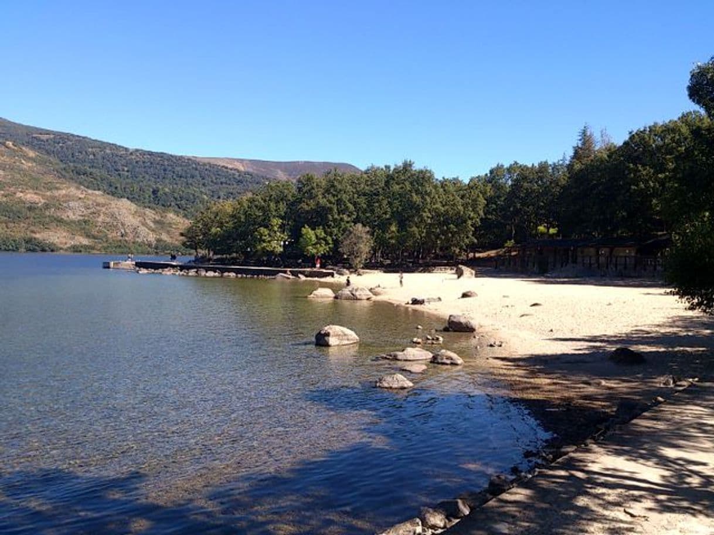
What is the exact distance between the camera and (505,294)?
157ft

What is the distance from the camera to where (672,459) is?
10250 mm

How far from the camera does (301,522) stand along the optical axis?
9977mm

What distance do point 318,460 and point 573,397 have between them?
9.21 m

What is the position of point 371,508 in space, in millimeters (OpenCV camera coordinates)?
(280, 4533, 10508)

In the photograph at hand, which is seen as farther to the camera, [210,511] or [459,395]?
[459,395]

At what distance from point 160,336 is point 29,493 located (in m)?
21.4

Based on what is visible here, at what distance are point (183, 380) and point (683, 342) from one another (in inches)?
851

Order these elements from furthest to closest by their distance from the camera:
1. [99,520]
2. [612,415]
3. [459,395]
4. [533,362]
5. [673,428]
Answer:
1. [533,362]
2. [459,395]
3. [612,415]
4. [673,428]
5. [99,520]

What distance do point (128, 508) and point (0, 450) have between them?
17.4ft

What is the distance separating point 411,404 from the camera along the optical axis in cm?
1780

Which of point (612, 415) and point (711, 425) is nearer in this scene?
point (711, 425)

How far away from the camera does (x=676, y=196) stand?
3428 cm

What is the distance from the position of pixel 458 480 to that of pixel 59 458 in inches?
366

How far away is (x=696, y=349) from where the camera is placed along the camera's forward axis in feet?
77.0

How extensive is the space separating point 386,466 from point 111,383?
12652mm

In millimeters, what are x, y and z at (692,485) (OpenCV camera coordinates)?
(5421, 3527, 9055)

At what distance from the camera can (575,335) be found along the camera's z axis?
1134 inches

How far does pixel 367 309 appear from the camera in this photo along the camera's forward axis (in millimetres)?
45812

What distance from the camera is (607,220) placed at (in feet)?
245

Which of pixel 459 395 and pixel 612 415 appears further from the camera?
pixel 459 395

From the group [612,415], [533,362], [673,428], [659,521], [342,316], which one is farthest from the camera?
[342,316]

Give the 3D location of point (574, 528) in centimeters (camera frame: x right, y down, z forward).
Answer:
(293, 352, 754)
